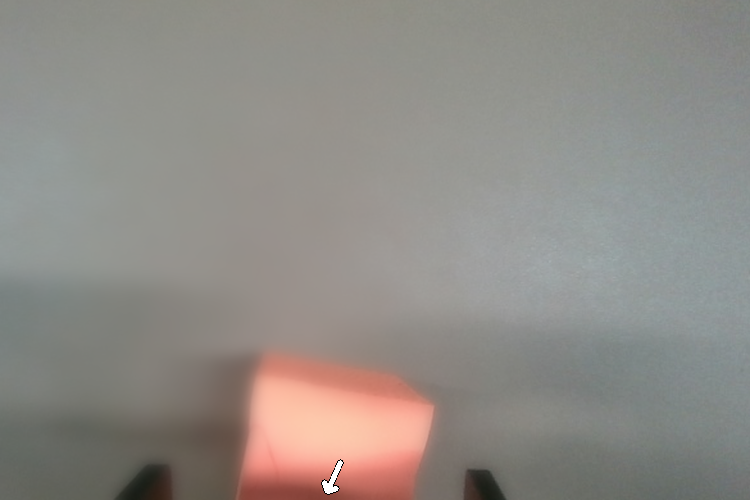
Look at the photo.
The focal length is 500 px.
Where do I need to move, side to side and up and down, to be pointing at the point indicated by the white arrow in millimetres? Right: 3mm; up: 6mm
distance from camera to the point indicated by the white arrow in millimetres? 155mm
